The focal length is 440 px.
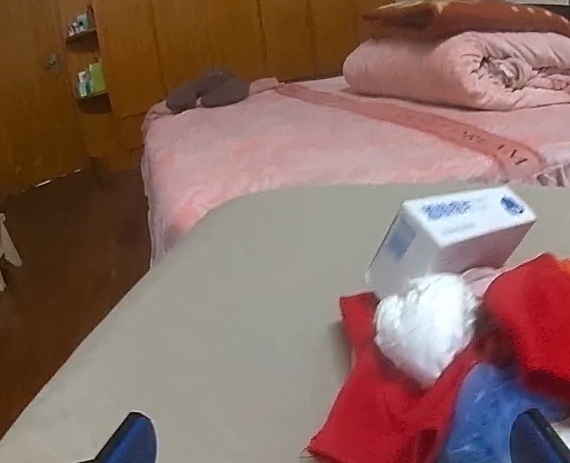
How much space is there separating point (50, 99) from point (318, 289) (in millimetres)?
3500

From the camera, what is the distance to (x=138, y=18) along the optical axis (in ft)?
8.865

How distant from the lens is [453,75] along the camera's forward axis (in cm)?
104.3

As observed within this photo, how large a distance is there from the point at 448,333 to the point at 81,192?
3.062 meters

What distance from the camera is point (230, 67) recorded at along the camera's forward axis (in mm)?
3041

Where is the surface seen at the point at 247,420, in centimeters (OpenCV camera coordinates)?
(-2.2, 10.1, 22.1)

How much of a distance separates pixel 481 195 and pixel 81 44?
334.7cm

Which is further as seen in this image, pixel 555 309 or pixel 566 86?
pixel 566 86

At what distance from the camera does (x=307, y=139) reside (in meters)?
0.975

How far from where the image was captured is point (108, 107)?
3.013m

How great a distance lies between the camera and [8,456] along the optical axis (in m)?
0.211

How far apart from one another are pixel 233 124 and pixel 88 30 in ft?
7.291

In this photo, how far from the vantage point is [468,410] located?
0.134 meters

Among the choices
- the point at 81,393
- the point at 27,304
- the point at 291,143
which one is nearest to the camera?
the point at 81,393

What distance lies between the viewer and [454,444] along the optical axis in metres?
0.134

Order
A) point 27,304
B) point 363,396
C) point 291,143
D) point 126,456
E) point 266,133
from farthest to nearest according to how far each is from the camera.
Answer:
point 27,304 → point 266,133 → point 291,143 → point 363,396 → point 126,456

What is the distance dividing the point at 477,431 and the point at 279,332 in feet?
0.567

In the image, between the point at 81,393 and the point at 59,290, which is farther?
the point at 59,290

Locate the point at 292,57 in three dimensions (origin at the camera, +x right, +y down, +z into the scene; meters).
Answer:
(0.029, -1.319, 3.149)

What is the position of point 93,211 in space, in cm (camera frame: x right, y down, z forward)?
(-111.2, -13.8, 239.6)

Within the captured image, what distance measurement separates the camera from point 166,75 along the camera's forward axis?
2.917 m

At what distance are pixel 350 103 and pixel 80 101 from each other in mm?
2473

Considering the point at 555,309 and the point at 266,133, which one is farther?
the point at 266,133
